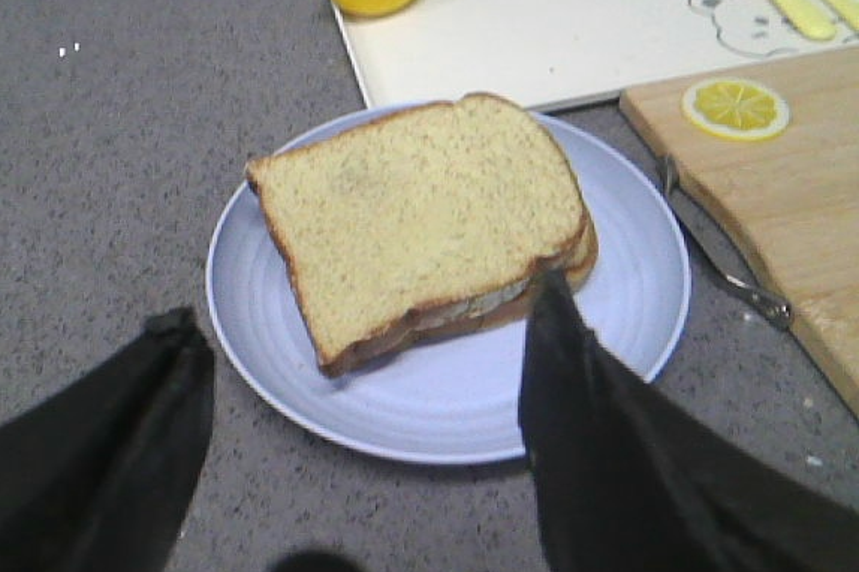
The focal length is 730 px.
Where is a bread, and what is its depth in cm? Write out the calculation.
Location: (415, 223)
Edge pixels: (288, 270), (574, 176)
Size in the image = sqrt((574 - 288)^2 + (270 - 176)^2) = 301 px
True size: about 13.7 cm
Depth = focal length * true size / size in the image = 730 * 13.7 / 301 = 33.2 cm
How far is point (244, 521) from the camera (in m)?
0.29
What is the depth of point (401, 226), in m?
0.33
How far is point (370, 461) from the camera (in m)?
0.30
